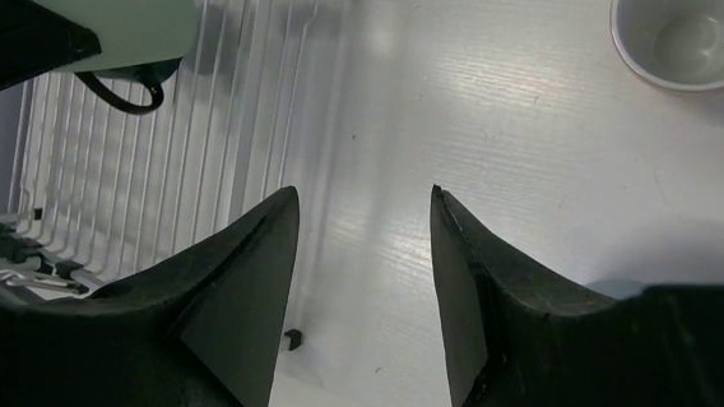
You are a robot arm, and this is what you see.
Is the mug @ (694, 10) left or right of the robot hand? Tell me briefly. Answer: Should be right.
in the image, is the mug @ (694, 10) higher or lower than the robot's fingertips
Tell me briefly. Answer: The mug @ (694, 10) is higher in the image.
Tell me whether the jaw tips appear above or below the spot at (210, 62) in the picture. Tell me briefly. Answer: In the picture, the jaw tips are below the spot at (210, 62).
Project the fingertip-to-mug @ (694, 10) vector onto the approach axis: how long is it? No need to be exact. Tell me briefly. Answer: Approx. 149 millimeters.
